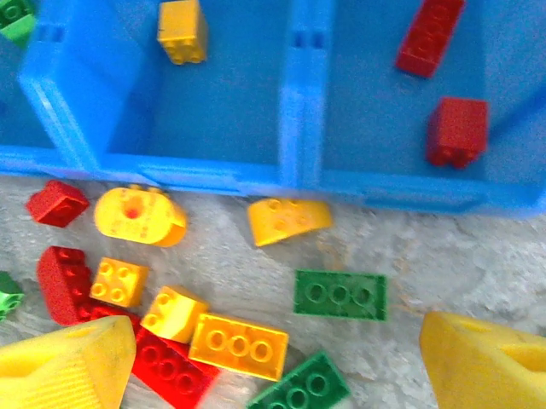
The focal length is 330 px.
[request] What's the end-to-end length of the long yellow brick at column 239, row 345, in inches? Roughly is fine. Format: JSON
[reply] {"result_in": 3}
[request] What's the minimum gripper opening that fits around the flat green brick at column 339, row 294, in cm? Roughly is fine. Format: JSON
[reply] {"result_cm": 3}
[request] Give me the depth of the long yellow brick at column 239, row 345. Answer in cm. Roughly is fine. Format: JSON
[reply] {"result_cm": 23}
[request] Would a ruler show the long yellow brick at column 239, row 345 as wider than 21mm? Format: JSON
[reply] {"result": true}
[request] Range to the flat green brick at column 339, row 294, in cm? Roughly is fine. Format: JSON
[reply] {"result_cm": 23}
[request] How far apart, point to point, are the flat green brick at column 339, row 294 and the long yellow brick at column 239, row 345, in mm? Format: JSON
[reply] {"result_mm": 79}
